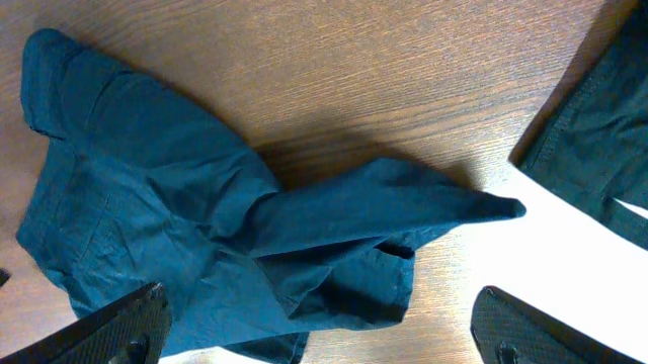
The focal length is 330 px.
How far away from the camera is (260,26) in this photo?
305 mm

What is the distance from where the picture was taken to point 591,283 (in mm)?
291

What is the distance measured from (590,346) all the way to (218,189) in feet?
0.907

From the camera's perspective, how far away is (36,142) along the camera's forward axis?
0.398 m

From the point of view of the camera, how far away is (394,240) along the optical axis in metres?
0.314

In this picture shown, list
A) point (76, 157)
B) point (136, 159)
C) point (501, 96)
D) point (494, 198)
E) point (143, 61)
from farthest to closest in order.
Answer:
1. point (76, 157)
2. point (143, 61)
3. point (136, 159)
4. point (501, 96)
5. point (494, 198)

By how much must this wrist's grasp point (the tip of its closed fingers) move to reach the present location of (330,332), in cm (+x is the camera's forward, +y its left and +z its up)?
(27.0, -1.1, -13.4)

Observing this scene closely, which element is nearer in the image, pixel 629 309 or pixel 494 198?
pixel 494 198

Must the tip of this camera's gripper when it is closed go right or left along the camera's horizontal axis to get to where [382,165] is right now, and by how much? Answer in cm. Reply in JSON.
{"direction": "right", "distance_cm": 5.2}

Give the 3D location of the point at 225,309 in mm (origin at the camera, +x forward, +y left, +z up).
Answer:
(349, 102, -138)

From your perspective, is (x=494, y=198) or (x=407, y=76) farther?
(x=407, y=76)

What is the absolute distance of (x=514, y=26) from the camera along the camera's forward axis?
0.851 ft

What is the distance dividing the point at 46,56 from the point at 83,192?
153 mm

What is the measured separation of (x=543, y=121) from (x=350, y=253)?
0.193 m

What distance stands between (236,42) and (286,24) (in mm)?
52

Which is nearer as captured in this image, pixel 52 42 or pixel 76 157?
pixel 52 42

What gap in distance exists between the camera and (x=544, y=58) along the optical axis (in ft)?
0.852

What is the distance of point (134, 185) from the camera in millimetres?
347

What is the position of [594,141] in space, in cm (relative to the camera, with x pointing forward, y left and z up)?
(25.5, -21.5, 3.1)

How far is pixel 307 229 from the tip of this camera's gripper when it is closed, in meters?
0.171

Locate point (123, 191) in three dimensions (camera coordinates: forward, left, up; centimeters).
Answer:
(36.5, 22.1, -1.2)

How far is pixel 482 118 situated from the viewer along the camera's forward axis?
0.919ft

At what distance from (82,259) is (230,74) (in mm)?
301

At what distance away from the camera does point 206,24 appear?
316mm

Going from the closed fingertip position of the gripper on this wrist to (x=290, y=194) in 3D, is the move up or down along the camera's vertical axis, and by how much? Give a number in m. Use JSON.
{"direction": "up", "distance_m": 0.023}

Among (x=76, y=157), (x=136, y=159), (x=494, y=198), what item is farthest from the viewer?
(x=76, y=157)

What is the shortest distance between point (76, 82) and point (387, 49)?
29.0cm
